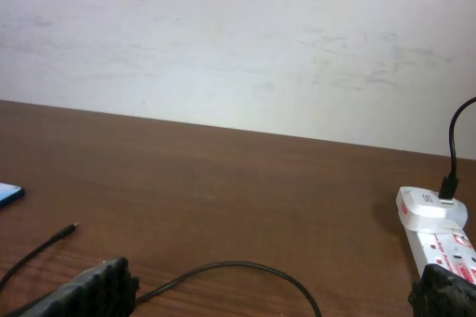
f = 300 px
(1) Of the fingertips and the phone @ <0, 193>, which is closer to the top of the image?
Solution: The phone @ <0, 193> is nearer the top of the image than the fingertips.
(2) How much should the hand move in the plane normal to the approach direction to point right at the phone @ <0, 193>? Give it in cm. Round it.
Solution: Shift 35 cm left and 12 cm down.
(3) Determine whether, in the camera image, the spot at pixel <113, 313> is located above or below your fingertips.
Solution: The spot at pixel <113, 313> appears below the fingertips in the camera image.
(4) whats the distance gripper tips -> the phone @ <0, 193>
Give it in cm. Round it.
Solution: It measures 45 cm.
